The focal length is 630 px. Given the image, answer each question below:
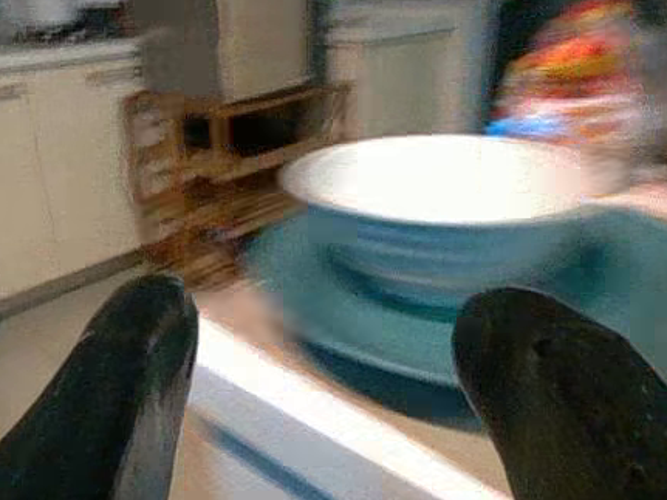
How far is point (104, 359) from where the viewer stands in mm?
71

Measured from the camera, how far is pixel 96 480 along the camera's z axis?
0.057 metres

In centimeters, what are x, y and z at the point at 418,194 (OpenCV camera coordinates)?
(4.9, -3.2, 36.8)

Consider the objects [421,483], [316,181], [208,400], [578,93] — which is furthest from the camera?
[578,93]

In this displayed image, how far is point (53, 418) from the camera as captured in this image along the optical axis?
0.062m

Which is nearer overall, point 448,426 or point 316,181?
point 448,426

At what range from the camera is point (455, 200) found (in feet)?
1.203

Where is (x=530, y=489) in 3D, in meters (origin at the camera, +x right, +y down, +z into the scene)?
(0.025, 0.031, 0.083)

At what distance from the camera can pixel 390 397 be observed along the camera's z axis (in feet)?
0.873

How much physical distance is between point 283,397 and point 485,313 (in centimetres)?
19.1

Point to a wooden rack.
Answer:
(236, 129)

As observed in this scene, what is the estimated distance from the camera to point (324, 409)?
0.264 m

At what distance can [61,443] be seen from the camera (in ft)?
0.195

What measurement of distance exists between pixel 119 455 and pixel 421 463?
0.192 meters

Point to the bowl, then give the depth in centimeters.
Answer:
[454,191], 36.8 centimeters

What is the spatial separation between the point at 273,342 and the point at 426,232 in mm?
108

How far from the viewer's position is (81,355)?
7.2 centimetres

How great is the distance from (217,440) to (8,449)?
9.00 inches

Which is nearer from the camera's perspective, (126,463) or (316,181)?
(126,463)
